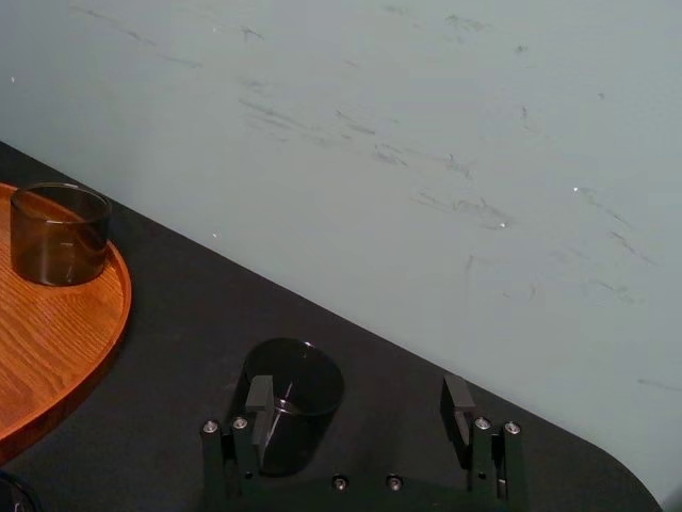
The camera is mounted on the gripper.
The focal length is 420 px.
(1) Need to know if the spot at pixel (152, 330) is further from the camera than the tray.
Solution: yes
